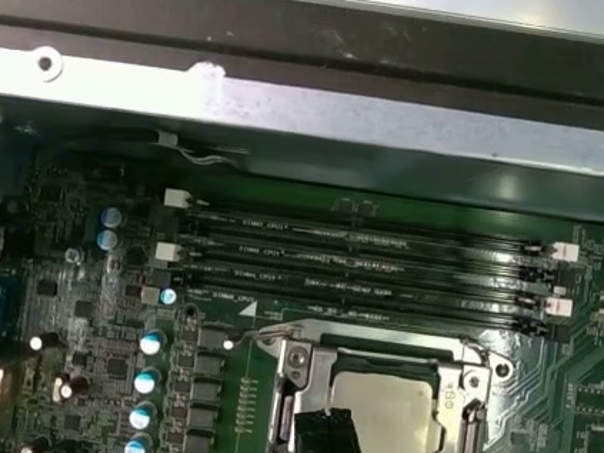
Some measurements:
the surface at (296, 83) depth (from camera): 0.08 metres.
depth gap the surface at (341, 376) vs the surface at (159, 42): 0.14 metres.
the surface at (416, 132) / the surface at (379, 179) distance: 0.12 metres.
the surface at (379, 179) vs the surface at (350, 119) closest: The surface at (350, 119).
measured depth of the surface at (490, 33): 0.08 metres.
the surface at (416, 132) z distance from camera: 0.08 metres.
